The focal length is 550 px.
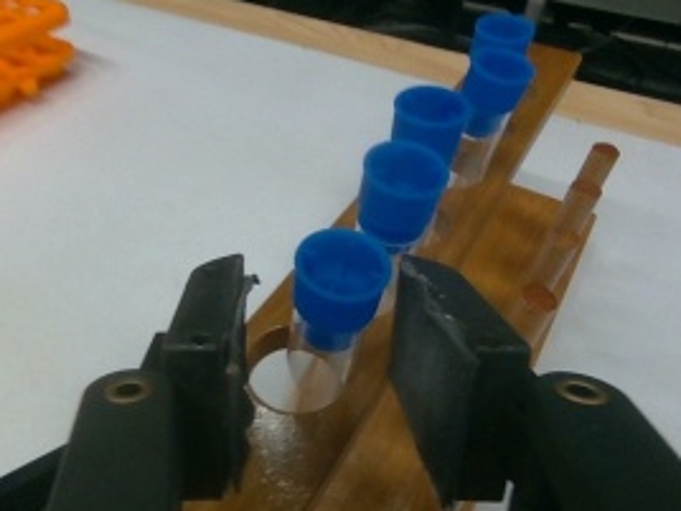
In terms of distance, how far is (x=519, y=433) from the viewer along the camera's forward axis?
0.075 metres

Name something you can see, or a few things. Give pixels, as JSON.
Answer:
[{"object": "wooden rack", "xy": [501, 136]}]

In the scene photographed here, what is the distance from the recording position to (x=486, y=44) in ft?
0.545

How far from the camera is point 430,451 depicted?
0.277ft

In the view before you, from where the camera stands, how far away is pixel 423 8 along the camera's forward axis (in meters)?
1.939

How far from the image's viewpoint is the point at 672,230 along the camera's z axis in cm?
30.3

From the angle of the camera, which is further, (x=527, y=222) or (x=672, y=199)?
(x=672, y=199)

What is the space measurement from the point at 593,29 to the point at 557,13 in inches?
5.18

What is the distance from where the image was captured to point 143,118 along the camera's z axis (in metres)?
0.348

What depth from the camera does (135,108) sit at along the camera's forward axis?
35.6 cm

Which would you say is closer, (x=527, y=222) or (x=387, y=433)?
(x=387, y=433)

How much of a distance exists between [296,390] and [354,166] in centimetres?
22.4

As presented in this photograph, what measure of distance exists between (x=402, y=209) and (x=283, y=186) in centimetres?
21.9

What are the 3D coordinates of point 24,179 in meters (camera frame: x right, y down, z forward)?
(-0.181, -0.044, 0.296)

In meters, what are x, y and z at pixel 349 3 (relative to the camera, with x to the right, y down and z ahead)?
(0.022, -0.835, 1.879)

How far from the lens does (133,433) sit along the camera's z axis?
0.193 feet

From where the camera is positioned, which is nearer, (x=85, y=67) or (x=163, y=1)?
(x=85, y=67)
